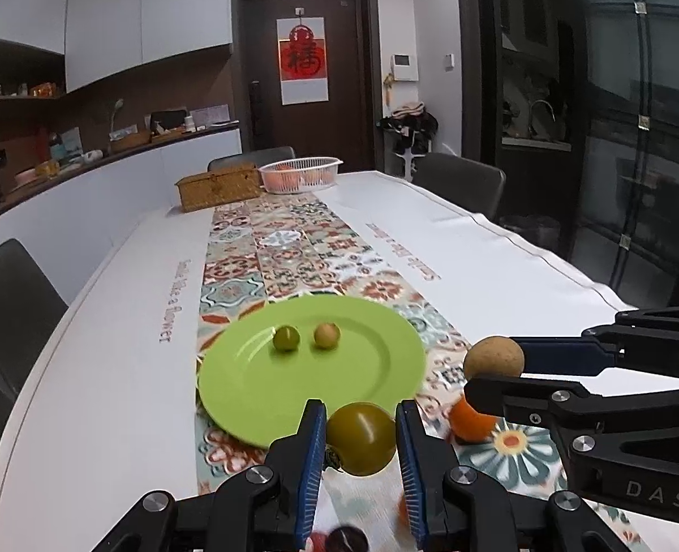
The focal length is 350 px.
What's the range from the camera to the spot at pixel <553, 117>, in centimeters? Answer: 244.0 centimeters
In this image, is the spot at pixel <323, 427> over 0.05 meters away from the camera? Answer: yes
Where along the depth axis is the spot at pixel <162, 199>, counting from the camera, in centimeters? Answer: 179.7 centimeters
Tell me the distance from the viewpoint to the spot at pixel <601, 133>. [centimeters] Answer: 103.9 centimeters
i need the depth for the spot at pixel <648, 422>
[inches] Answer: 2.6 inches
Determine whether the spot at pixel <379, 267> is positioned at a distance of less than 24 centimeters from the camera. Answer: no
